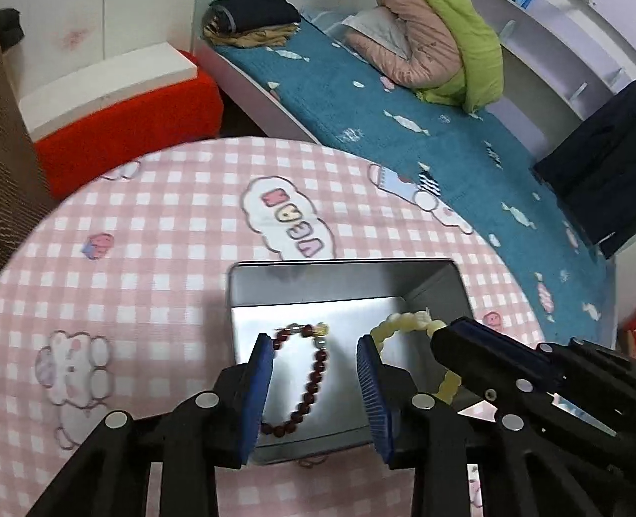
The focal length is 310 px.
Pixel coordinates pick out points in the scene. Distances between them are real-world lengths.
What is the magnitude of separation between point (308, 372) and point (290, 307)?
4.6cm

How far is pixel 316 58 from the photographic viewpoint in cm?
98.3

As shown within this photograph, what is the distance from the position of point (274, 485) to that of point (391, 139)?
881mm

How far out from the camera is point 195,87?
85.1 cm

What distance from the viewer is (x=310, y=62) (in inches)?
37.27

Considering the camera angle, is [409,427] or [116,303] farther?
[116,303]

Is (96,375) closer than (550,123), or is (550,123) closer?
(96,375)

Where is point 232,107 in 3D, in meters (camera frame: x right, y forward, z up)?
(-0.340, 1.091, 0.607)

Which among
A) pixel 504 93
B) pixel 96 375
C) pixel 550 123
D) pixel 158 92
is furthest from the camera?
pixel 504 93

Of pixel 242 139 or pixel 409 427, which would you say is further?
pixel 242 139

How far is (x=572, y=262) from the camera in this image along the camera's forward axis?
35.53 inches

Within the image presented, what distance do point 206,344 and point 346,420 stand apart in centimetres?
10.4

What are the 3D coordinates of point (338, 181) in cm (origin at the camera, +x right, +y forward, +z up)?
(1.9, 28.4, 7.3)

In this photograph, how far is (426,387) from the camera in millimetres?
206

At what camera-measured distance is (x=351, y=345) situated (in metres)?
0.208

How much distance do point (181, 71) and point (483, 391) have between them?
1085mm

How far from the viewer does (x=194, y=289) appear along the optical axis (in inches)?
7.72

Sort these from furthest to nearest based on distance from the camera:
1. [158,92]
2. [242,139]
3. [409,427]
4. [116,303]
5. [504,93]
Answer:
[504,93] > [158,92] > [242,139] > [116,303] > [409,427]

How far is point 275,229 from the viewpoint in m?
0.238

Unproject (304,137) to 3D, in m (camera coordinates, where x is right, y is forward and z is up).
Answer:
(-0.037, 0.798, 0.333)

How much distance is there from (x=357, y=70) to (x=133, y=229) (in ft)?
3.722

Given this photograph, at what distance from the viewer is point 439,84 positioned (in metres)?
1.007

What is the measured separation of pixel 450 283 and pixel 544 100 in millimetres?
1589
